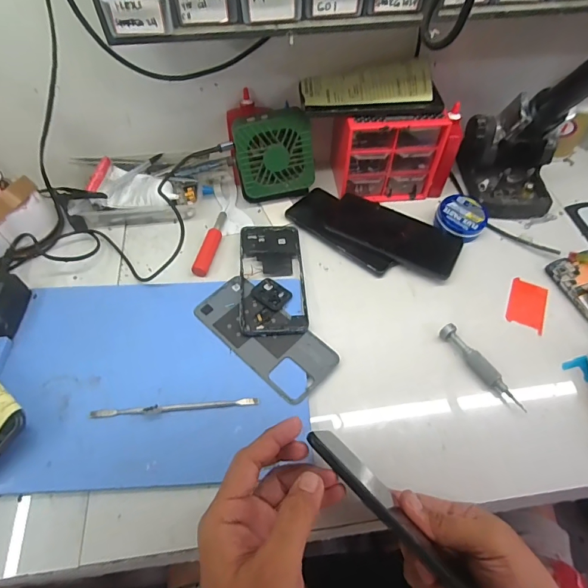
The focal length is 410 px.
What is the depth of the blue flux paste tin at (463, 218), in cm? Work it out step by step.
Opposite edges: (439, 203), (484, 228)
True size parallel to the image plane ≈ 6.9 cm
Size in the image = sqrt((484 - 439)^2 + (228 - 203)^2) = 51 px
Distance = focal length * true size / size in the image = 410 * 6.9 / 51 = 55.5 cm
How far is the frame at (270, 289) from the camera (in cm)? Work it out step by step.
Opposite edges: (272, 226), (274, 336)
True size parallel to the image plane ≈ 13.2 cm
Size in the image = sqrt((274 - 272)^2 + (336 - 226)^2) = 110 px
Distance = focal length * true size / size in the image = 410 * 13.2 / 110 = 49.2 cm
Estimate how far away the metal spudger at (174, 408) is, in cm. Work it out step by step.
Opposite edges: (89, 414), (259, 401)
True size parallel to the image plane ≈ 16.3 cm
Size in the image = sqrt((259 - 89)^2 + (414 - 401)^2) = 170 px
Distance = focal length * true size / size in the image = 410 * 16.3 / 170 = 39.3 cm
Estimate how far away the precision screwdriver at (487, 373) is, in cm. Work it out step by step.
Opposite edges: (444, 326), (525, 411)
True size parallel to the image plane ≈ 12.2 cm
Size in the image = sqrt((525 - 444)^2 + (411 - 326)^2) = 117 px
Distance = focal length * true size / size in the image = 410 * 12.2 / 117 = 42.8 cm
